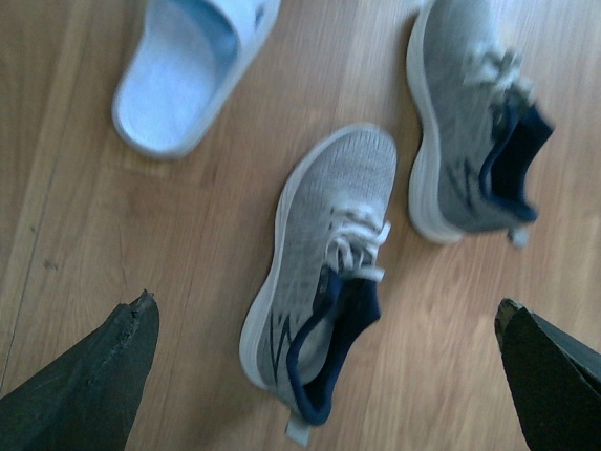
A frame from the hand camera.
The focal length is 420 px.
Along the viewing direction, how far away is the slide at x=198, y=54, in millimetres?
Around 345 millimetres.
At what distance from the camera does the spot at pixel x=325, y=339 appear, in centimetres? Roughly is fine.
Around 32 centimetres.
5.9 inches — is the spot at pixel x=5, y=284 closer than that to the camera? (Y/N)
N.
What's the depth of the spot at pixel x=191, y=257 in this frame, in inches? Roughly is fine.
Around 15 inches.
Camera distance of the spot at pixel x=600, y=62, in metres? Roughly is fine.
Around 0.54 metres.
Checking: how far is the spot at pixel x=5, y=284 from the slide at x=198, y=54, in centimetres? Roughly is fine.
Around 25 centimetres.
